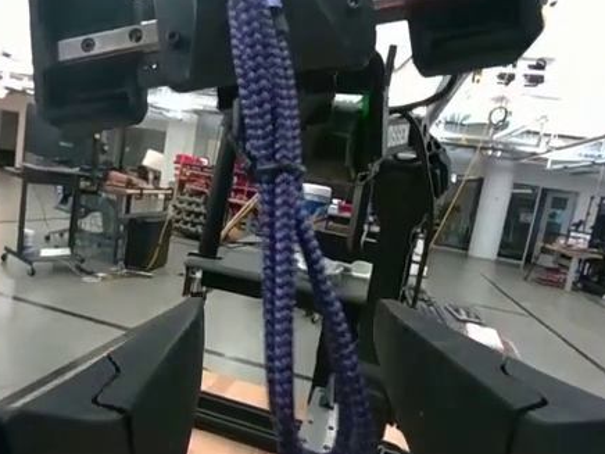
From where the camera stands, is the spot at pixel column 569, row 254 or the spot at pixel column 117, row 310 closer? spot at pixel column 117, row 310
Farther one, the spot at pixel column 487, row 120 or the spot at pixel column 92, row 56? spot at pixel column 487, row 120
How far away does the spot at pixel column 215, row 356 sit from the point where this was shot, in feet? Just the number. 9.5
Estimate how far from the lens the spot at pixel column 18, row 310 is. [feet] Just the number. 9.8
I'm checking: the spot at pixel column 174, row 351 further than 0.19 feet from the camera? yes
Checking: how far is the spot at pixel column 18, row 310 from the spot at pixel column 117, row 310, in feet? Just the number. 2.3
